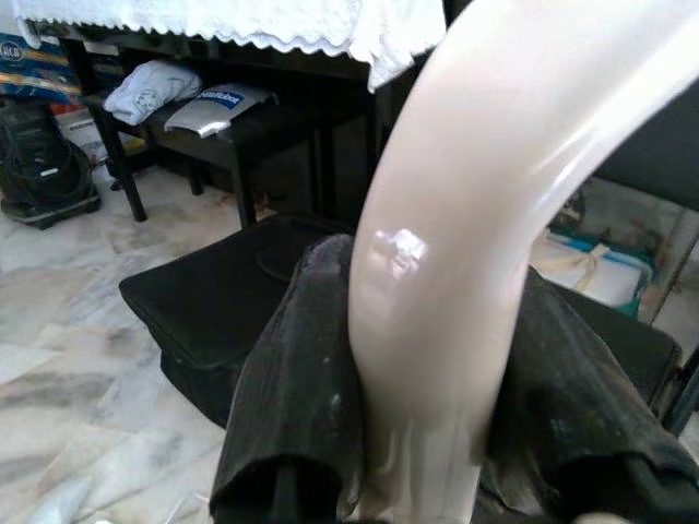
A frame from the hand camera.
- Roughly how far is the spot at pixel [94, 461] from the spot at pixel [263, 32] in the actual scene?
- It comes to 88.4 cm.
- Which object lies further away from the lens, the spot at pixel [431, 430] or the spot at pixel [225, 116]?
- Farther: the spot at pixel [225, 116]
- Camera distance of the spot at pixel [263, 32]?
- Estimated at 85.1 cm.
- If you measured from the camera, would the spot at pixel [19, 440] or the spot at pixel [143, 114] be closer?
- The nearer one is the spot at pixel [19, 440].
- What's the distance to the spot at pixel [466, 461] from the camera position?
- It's about 6.6 cm away.
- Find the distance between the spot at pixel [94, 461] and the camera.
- About 84.0 cm.
